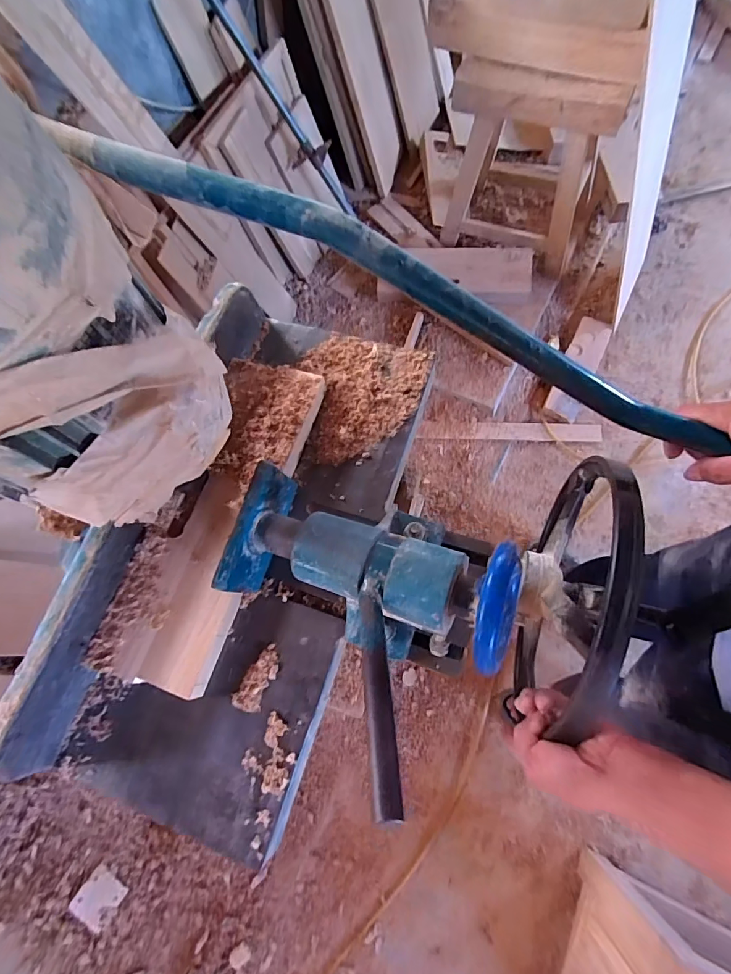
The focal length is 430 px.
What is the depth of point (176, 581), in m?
0.434
